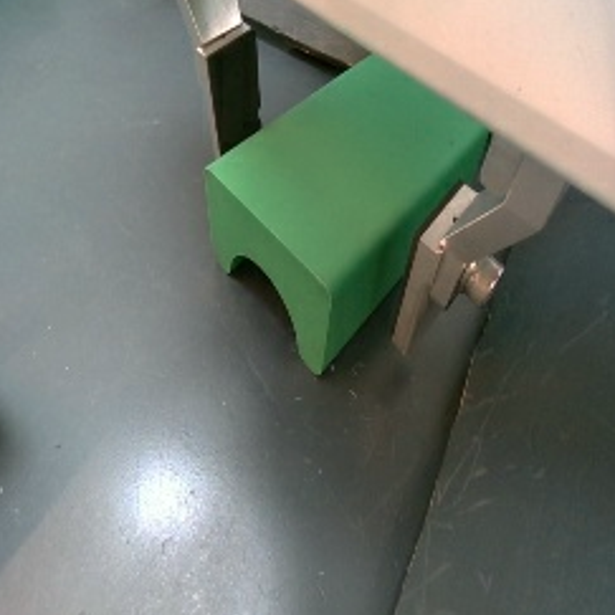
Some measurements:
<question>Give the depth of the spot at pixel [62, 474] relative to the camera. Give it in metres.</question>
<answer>About 0.12m</answer>
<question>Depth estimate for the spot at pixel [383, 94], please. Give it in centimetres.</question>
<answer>About 16cm</answer>
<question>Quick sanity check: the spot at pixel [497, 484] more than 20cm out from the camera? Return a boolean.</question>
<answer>False</answer>
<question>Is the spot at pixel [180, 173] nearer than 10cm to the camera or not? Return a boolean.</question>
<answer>False</answer>
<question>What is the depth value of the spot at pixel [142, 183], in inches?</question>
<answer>About 7in</answer>
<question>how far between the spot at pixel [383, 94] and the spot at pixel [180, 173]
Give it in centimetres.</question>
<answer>About 10cm</answer>
